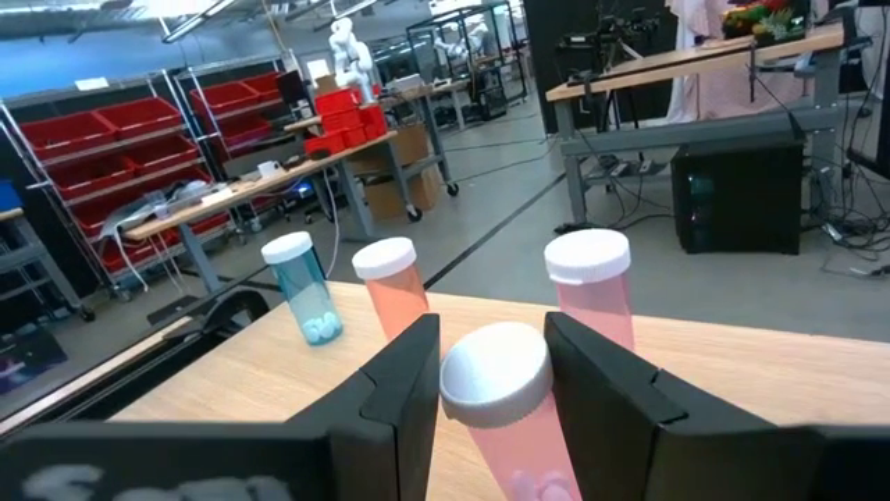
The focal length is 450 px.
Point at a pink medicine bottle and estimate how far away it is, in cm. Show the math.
Pixel: (384, 262)
Edges: (371, 296), (419, 273)
Size in the image = sqrt((419 - 371)^2 + (296 - 273)^2) = 53 px
Real size ≈ 2.3 cm
Depth = focal length * real size / size in the image = 450 * 2.3 / 53 = 19.5 cm
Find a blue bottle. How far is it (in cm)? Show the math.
Pixel: (288, 255)
Edges: (282, 237), (332, 338)
Size in the image = sqrt((332 - 282)^2 + (338 - 237)^2) = 113 px
Real size ≈ 6.4 cm
Depth = focal length * real size / size in the image = 450 * 6.4 / 113 = 25.5 cm
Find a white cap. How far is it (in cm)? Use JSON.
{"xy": [495, 377], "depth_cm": 9.7}
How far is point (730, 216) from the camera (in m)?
2.030
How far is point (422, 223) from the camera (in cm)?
360.2
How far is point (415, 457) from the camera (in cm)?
7.1
